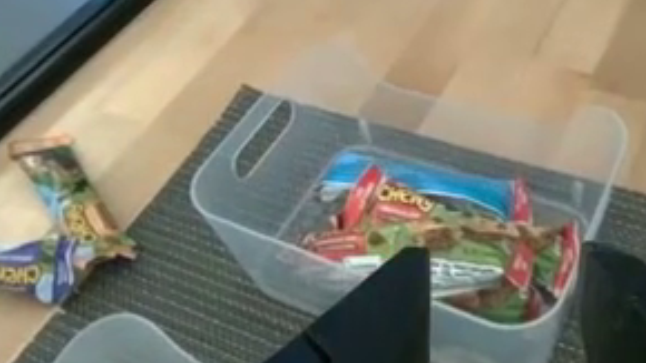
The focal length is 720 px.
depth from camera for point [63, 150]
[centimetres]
52.5 centimetres.
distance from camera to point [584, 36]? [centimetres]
51.8 centimetres.
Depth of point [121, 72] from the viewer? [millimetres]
595 millimetres.
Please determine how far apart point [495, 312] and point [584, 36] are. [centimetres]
25.9 centimetres.
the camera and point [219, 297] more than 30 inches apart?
No.
